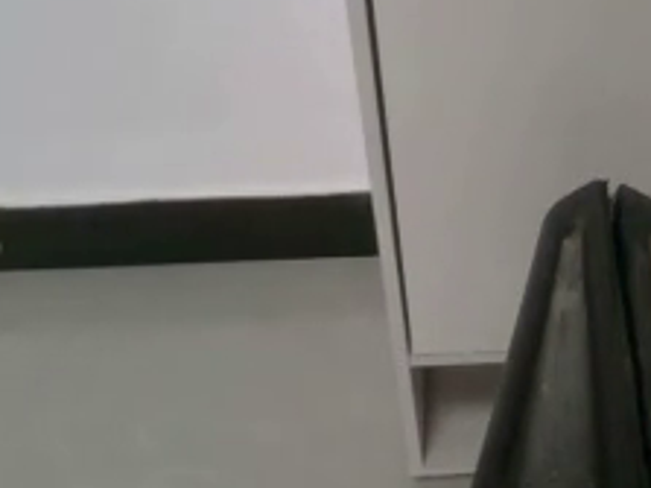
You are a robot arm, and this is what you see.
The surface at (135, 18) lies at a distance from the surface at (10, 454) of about 15.7 in.
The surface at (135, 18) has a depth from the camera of 34.9 in.
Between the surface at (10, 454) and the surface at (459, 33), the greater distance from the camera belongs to the surface at (10, 454).
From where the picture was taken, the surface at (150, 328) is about 38.9 in away.
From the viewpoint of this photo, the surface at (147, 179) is 39.2 in away.
